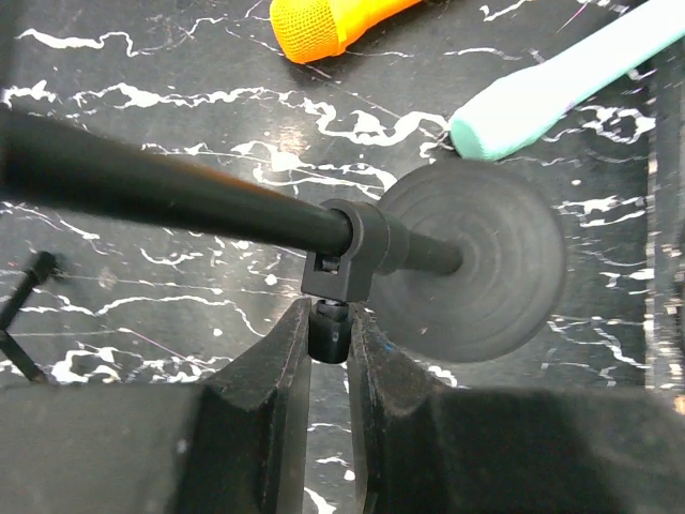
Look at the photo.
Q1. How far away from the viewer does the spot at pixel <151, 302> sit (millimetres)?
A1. about 276 mm

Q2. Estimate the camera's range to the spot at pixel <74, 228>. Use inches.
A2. about 11.0 in

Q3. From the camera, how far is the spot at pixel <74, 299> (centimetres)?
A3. about 27.5 cm

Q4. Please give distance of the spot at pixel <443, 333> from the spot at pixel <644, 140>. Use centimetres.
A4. about 20.7 cm

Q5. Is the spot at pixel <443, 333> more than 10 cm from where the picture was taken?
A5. yes

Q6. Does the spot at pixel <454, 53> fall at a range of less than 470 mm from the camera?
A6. yes

